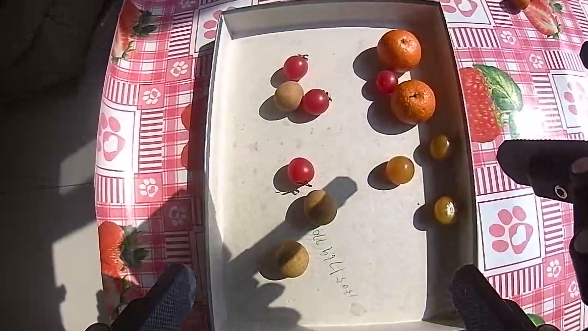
Q1. Should the white tray seen at (394, 260) be slid right or left to be centred horizontally, assuming the camera doesn't move?
A1. Left.

Q2. Is the brownish-green fruit seen at (318, 204) too big across to fit between gripper fingers set to 0.05 m? True or false?
A2. False.

